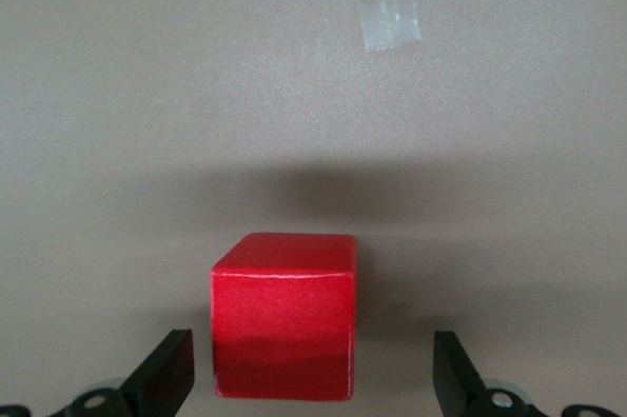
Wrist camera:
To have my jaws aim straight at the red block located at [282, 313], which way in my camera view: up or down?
I'd say up.
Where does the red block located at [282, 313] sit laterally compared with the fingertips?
Looks like 0.8 centimetres left.
